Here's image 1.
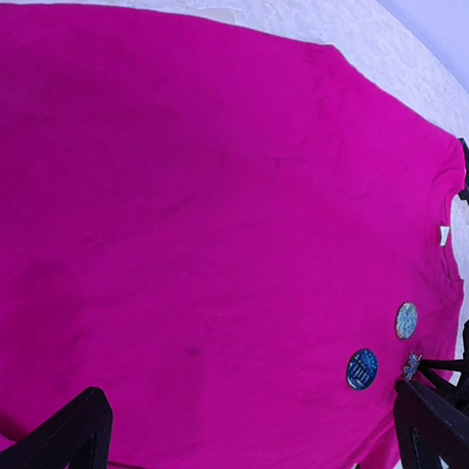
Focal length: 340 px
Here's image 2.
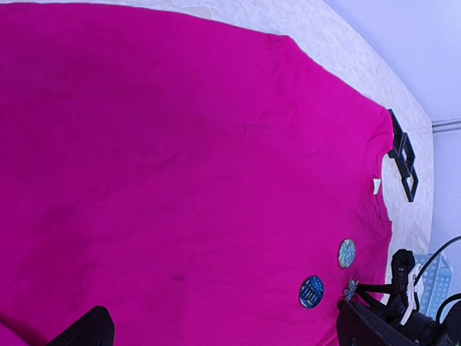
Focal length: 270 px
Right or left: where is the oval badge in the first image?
right

